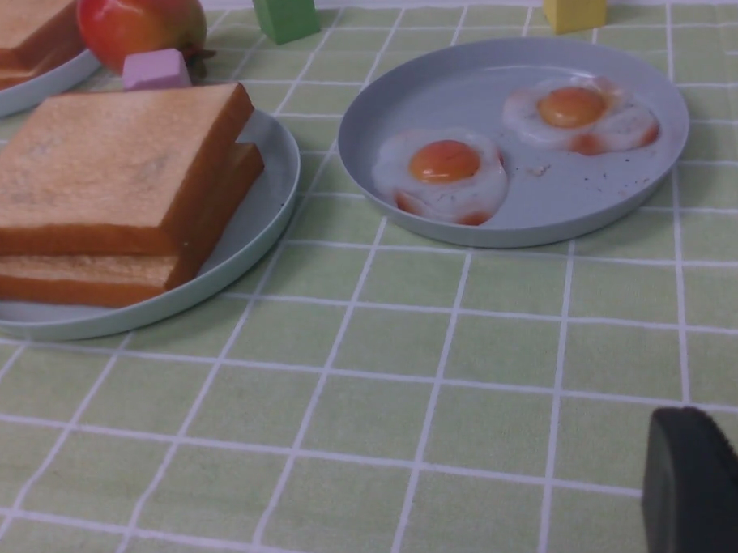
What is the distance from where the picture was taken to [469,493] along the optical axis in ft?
0.840

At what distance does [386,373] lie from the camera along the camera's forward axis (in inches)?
11.92

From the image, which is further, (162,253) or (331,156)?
(331,156)

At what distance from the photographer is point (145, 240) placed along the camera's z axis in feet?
1.104

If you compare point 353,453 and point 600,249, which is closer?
point 353,453

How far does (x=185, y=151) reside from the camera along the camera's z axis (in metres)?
0.366

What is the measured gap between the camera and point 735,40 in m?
0.456

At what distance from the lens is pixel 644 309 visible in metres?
0.304

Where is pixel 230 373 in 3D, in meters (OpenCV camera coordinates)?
(-0.058, 0.041, 0.317)

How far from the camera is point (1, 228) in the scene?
350mm

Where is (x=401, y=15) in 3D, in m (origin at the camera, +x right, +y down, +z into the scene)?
(0.025, -0.195, 0.553)

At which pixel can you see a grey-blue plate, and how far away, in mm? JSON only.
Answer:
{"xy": [428, 81], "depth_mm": 457}

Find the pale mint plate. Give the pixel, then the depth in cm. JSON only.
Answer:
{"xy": [270, 211], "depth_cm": 39.3}

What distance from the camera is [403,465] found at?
0.884ft

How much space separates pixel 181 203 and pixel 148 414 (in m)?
0.096

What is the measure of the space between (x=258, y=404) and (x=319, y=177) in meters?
0.155

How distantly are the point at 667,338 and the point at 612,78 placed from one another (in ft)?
0.647

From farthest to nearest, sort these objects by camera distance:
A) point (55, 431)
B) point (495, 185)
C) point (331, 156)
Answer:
point (331, 156) → point (495, 185) → point (55, 431)
